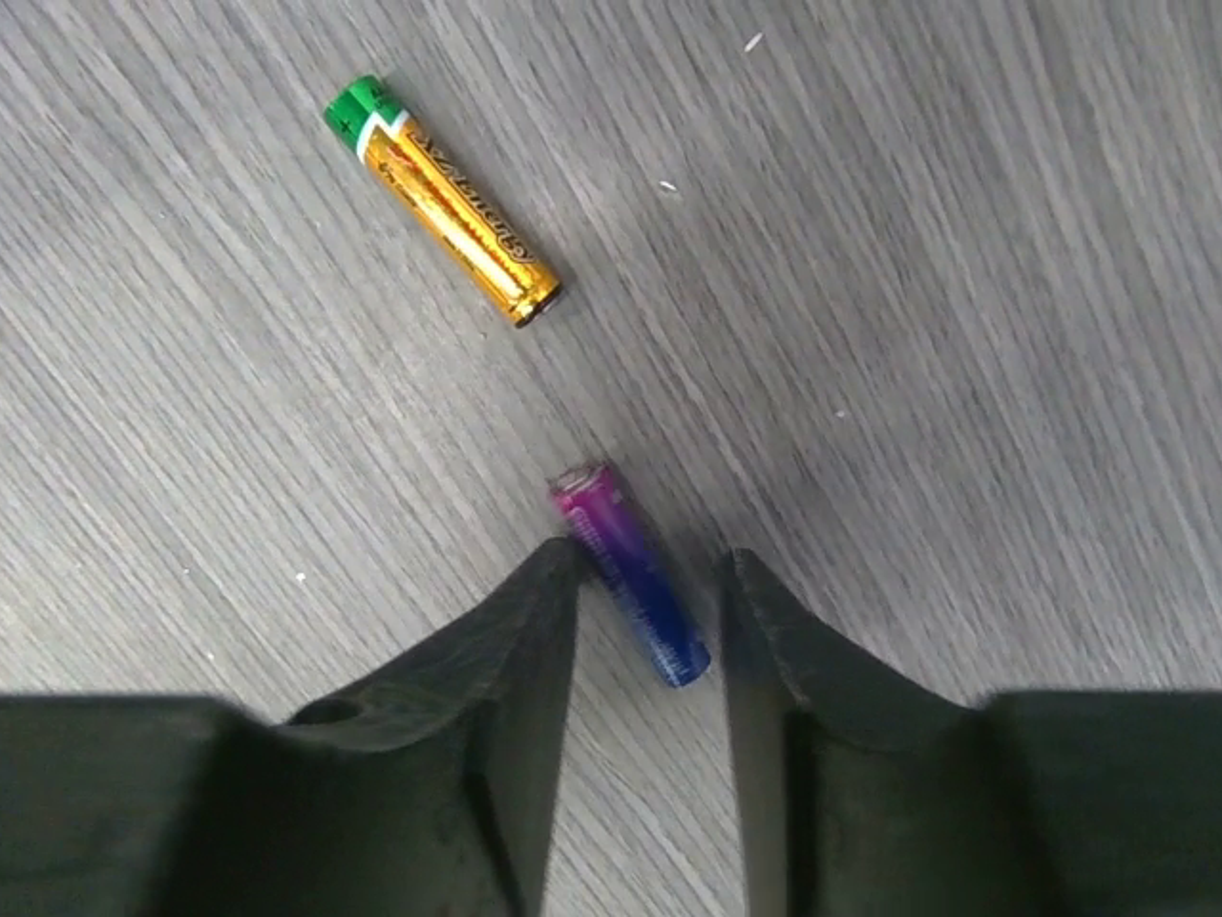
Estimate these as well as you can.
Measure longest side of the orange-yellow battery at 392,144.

4.2 centimetres

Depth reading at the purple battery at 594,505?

14.3 centimetres

